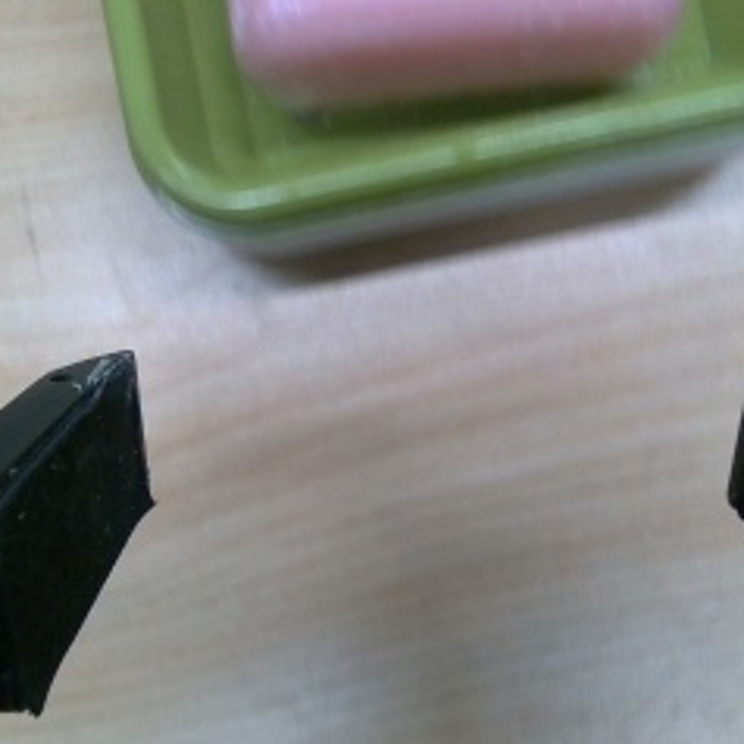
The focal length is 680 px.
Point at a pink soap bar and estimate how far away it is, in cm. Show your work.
Pixel: (332, 54)
Edges: (239, 54), (648, 54)
Span in the image = 648 - 239 = 409 px
Real span ≈ 7.1 cm
Distance from the camera = focal length * real span / span in the image = 680 * 7.1 / 409 = 11.8 cm
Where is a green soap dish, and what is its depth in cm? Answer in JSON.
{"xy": [292, 182], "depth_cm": 11.5}
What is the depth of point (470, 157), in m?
0.114
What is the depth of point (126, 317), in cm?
15.3
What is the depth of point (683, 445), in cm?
14.5
